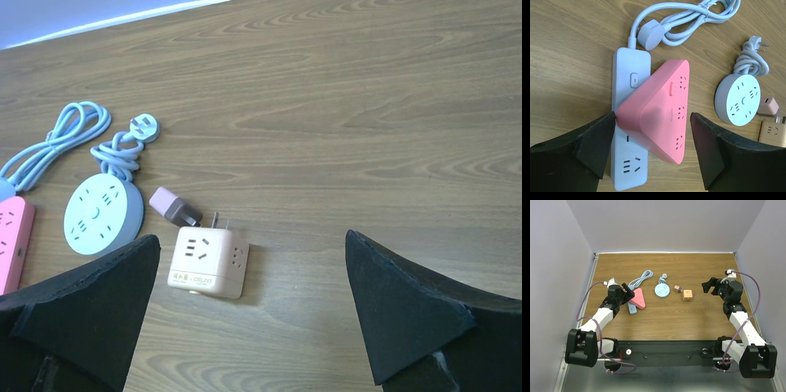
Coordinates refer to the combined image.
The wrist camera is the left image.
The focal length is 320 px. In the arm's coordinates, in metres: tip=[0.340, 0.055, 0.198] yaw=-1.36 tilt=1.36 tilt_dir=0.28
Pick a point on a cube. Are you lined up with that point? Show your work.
Cube: pixel (208, 261)
Where the gripper would land if lowered vertically: (319, 299)
Error right in the picture: about -0.085 m
Error up in the picture: about 0.028 m
Picture right, in the arm's axes = (cos(yaw), sin(yaw)) = (cos(-1.36), sin(-1.36)) = (0.209, -0.978)
Picture up, in the arm's axes = (-sin(yaw), cos(yaw)) = (0.978, 0.209)
Move = error right * picture right + error up * picture up = -0.085 * (0.209, -0.978) + 0.028 * (0.978, 0.209) = (0.010, 0.089) m
Target = tip + move = (0.340, 0.055) + (0.010, 0.089) = (0.350, 0.144) m
Length of the move = sqrt(0.010^2 + 0.089^2) = 0.090 m
Lined up (within 0.02 m)? 0.090 >= 0.02, so no
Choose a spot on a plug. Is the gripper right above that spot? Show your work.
Plug: pixel (171, 206)
Where the gripper would land if lowered vertically: (319, 299)
Error right in the picture: about -0.139 m
Error up in the picture: about 0.096 m
Picture right, in the arm's axes = (cos(yaw), sin(yaw)) = (cos(-1.36), sin(-1.36)) = (0.209, -0.978)
Picture up, in the arm's axes = (-sin(yaw), cos(yaw)) = (0.978, 0.209)
Move = error right * picture right + error up * picture up = -0.139 * (0.209, -0.978) + 0.096 * (0.978, 0.209) = (0.065, 0.156) m
Target = tip + move = (0.340, 0.055) + (0.065, 0.156) = (0.405, 0.211) m
Length of the move = sqrt(0.065^2 + 0.156^2) = 0.169 m
Lined up (within 0.02 m)? 0.169 >= 0.02, so no
